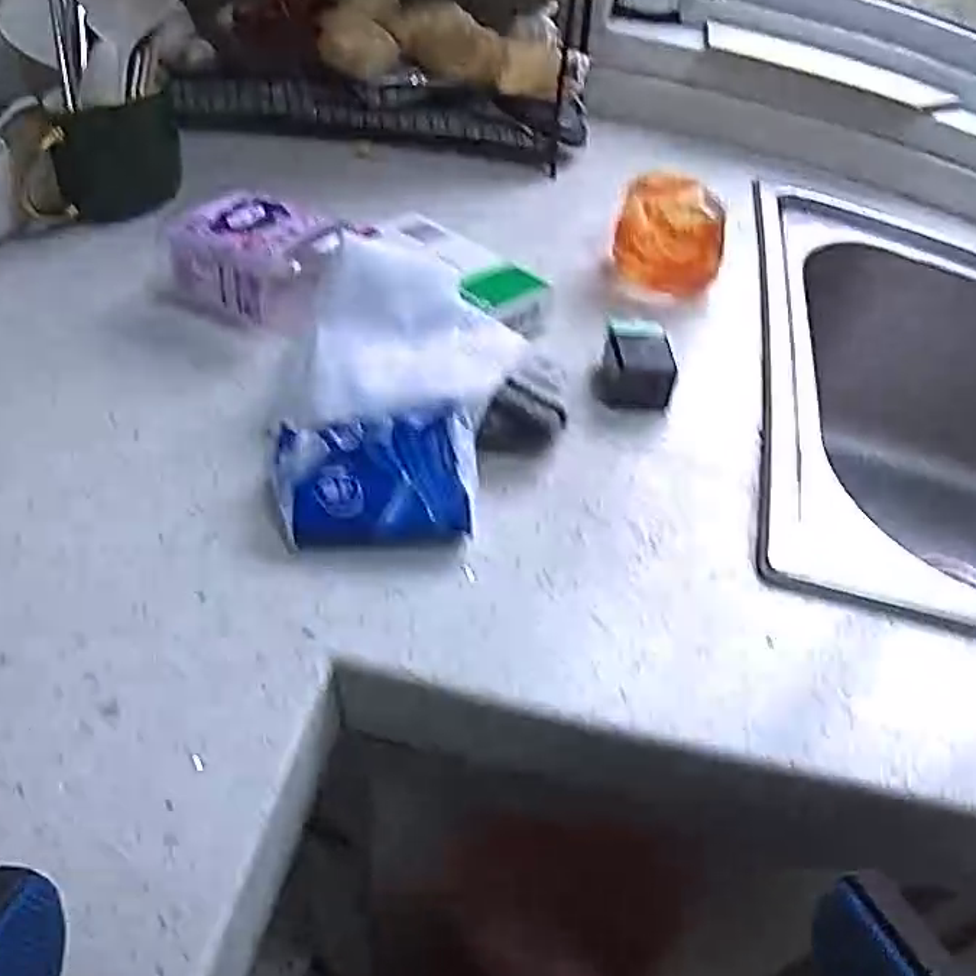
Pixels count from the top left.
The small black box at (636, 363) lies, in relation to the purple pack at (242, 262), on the right side of it in the image.
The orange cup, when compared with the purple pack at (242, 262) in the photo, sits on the right.
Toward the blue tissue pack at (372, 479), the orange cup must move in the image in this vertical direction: down.
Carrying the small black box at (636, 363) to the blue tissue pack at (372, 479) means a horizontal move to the left in the frame.
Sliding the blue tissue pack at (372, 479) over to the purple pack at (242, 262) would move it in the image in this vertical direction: up.
